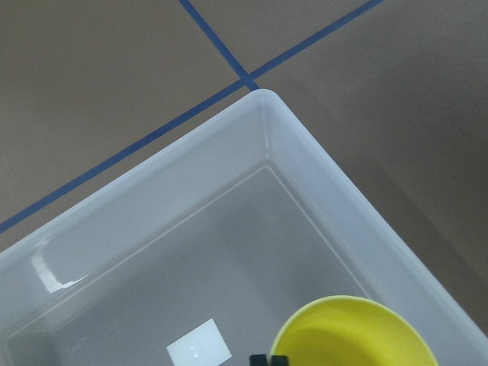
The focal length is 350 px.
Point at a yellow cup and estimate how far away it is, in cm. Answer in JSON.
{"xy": [351, 335], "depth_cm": 21.5}
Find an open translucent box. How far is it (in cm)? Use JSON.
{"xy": [320, 174], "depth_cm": 26.4}
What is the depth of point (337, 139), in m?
0.35
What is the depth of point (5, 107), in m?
0.41
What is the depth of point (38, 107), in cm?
40.5
